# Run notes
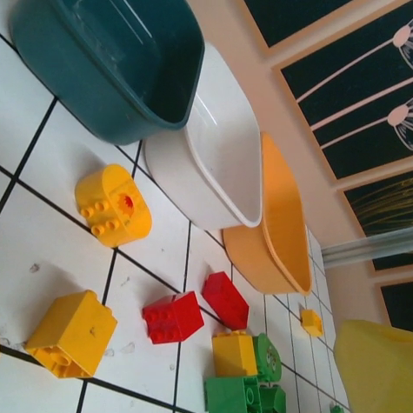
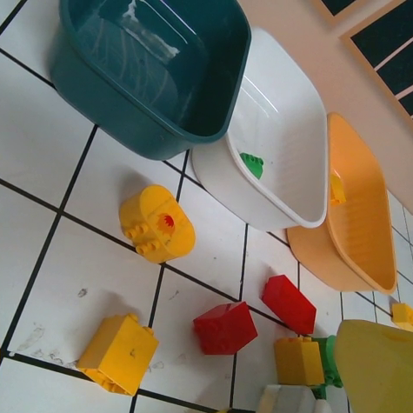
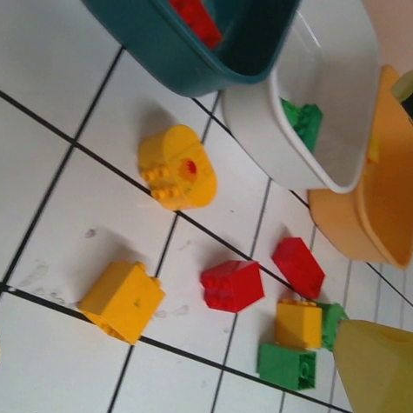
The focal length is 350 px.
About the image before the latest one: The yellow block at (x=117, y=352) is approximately 4.3 centimeters in width.
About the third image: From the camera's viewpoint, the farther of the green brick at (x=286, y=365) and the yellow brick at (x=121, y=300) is the green brick.
